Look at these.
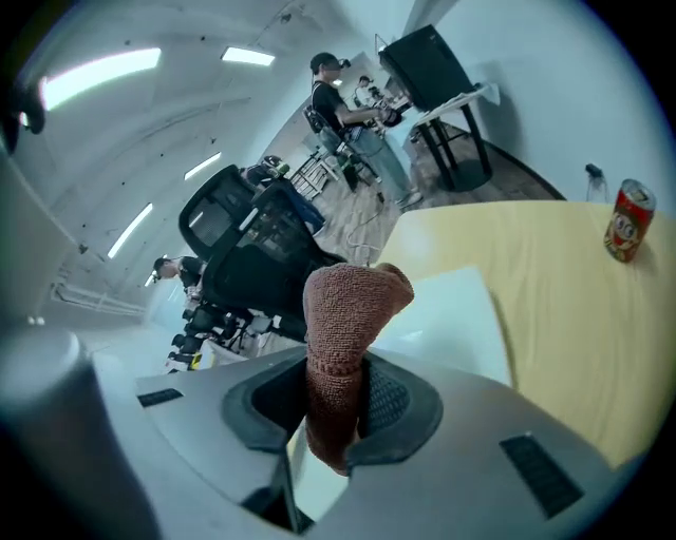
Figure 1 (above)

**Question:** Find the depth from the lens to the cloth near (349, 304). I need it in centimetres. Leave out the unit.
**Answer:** 7.8

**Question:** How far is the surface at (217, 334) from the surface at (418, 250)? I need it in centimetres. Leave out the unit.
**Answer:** 310.5

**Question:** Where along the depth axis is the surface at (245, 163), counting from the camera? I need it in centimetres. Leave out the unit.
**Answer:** 400.0

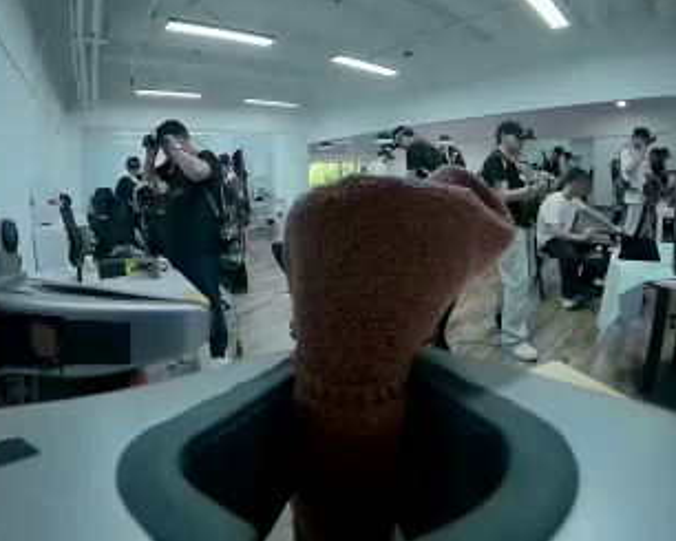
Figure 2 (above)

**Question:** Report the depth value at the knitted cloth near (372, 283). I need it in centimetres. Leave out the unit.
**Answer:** 8.1

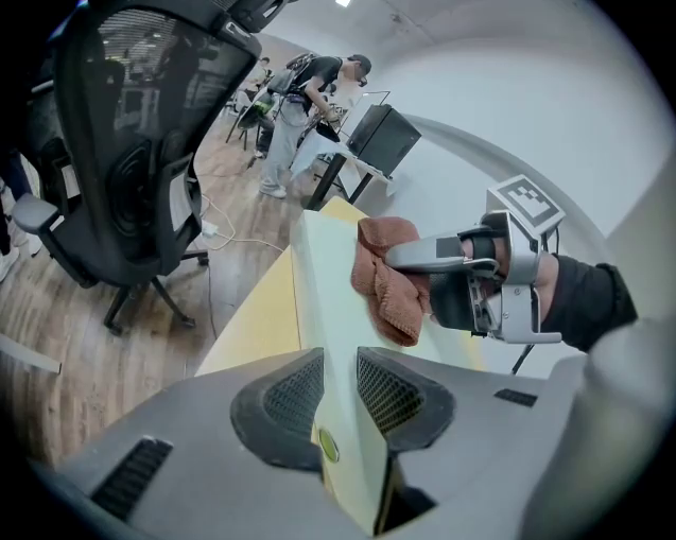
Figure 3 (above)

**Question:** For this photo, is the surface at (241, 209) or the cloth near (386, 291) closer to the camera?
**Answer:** cloth near (386, 291)

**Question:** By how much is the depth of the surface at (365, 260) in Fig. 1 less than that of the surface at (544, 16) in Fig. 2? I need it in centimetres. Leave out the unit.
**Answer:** 81.9

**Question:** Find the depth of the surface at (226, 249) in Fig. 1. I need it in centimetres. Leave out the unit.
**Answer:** 43.7

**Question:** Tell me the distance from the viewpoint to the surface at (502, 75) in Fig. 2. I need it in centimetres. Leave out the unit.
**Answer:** 424.6

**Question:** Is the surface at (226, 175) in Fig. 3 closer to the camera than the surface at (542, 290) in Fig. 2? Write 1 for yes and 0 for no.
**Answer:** 1

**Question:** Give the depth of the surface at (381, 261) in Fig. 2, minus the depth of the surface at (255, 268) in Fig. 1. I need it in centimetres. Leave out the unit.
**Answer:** -46.2

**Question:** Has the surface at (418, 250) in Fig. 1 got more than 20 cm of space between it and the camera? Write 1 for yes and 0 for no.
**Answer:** 1

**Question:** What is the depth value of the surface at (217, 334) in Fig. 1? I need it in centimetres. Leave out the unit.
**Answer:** 220.1

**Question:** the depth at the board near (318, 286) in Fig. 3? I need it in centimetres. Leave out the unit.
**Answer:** 13.7

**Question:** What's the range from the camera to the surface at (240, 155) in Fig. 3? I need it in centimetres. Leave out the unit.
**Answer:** 171.2

